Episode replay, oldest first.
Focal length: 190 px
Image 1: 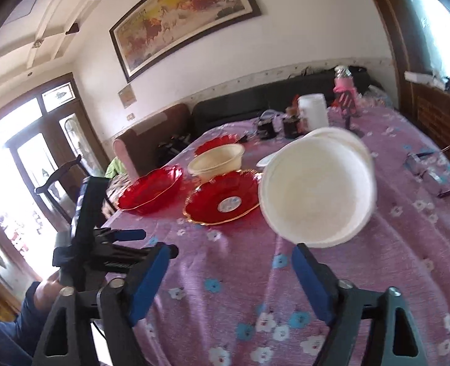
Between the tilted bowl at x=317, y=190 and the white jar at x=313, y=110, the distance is 360 mm.
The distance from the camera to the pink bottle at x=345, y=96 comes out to 410 mm.
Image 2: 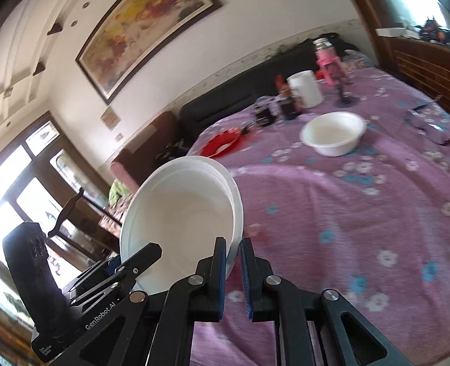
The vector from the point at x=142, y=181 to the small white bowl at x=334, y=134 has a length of 1470 mm.
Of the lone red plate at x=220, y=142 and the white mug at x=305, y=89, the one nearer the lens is the white mug.
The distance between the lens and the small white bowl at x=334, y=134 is 342 mm.
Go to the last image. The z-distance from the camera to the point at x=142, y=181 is 1485 mm.
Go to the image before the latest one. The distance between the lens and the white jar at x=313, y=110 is 497 mm.
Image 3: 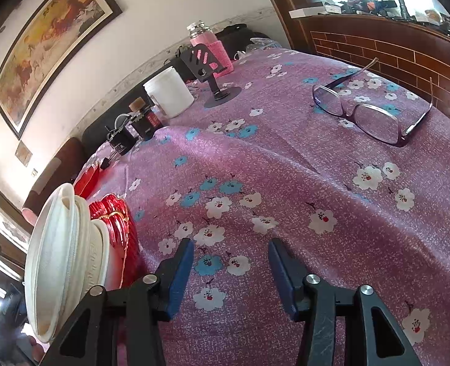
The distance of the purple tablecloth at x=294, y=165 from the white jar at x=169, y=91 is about 350 mm.
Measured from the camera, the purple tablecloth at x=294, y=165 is 137 mm away.
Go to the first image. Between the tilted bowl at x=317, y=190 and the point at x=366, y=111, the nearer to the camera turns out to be the tilted bowl at x=317, y=190.
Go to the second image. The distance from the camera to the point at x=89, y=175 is 2806 mm.
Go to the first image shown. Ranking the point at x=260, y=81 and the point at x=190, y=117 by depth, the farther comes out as the point at x=190, y=117.
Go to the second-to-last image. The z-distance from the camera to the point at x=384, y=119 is 297 mm.
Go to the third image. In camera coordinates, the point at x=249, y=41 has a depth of 1150 mm.
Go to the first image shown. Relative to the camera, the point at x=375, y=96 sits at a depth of 863 mm.
